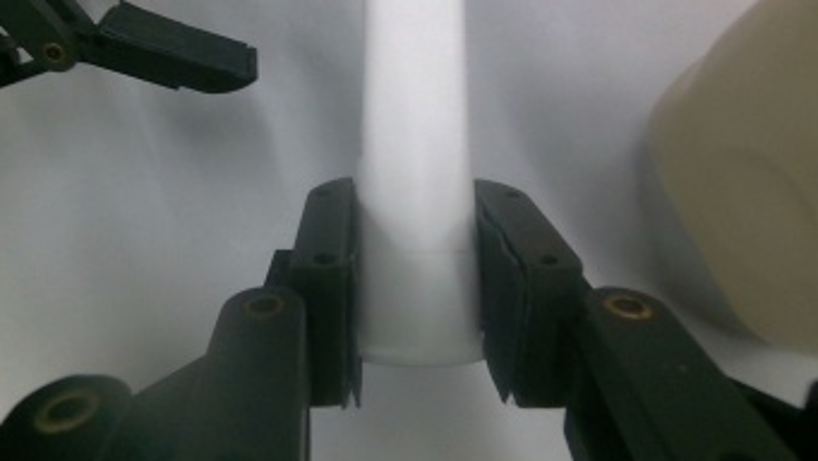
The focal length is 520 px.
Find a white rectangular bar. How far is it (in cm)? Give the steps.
Position in the image: (413, 118)
Opposite edges: (364, 134), (467, 131)
Span in the image = sqrt((467 - 364)**2 + (134 - 131)**2) = 103 px
True span ~ 1.6 cm
Distance from the camera = focal length * true span / span in the image = 520 * 1.6 / 103 = 8.1 cm
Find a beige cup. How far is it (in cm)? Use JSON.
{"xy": [783, 226], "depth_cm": 11.1}
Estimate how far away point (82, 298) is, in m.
0.168
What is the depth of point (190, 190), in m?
0.174
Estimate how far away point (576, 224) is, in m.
0.159
